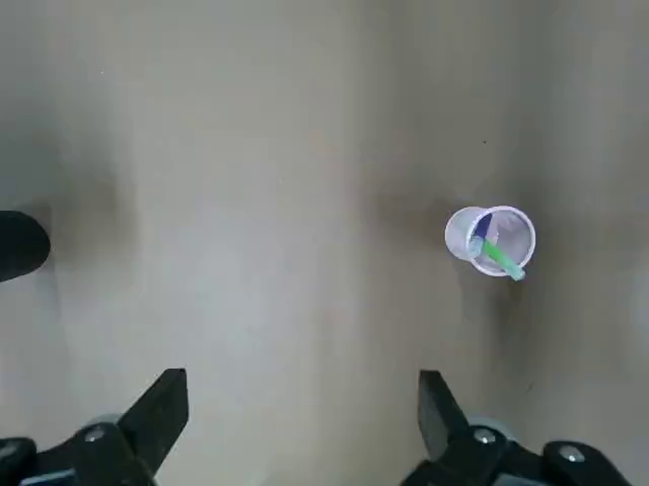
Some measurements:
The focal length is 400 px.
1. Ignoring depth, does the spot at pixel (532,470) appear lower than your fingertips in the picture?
Yes.
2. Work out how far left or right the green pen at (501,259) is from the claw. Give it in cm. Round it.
It comes to 22 centimetres right.
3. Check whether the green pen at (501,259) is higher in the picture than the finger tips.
Yes.
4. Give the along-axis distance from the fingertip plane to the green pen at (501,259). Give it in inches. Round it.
14 inches more.
